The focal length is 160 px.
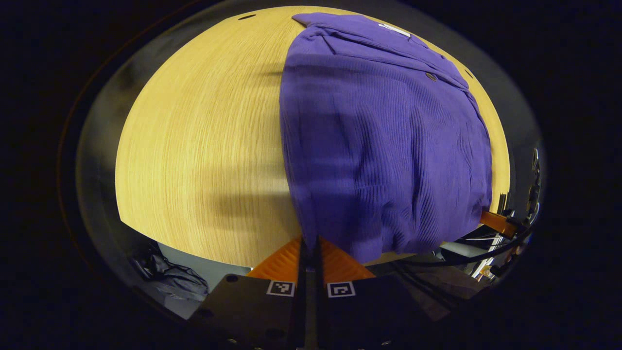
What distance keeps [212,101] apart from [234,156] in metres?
0.10

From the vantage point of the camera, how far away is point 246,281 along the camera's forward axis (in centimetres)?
6.5

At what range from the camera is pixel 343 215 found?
15.3 cm

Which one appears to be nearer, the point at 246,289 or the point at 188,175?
the point at 246,289

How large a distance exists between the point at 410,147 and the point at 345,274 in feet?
0.55

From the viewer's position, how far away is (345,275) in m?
0.08

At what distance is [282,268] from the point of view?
89 millimetres

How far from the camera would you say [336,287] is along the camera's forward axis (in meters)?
0.07

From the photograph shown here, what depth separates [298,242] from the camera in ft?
0.42

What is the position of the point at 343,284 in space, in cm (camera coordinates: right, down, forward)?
(1.8, 6.8, 6.6)

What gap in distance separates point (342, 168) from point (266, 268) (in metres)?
0.12

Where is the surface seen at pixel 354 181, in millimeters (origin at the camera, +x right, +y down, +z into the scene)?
(43, 4, 152)

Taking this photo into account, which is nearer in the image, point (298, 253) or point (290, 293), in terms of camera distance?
point (290, 293)

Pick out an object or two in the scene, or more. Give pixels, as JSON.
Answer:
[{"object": "purple ribbed garment", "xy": [383, 135]}, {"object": "round wooden table", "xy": [204, 135]}]

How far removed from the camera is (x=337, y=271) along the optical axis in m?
0.09

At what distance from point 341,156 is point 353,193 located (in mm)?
44

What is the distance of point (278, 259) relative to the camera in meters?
0.10

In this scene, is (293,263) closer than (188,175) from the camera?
Yes
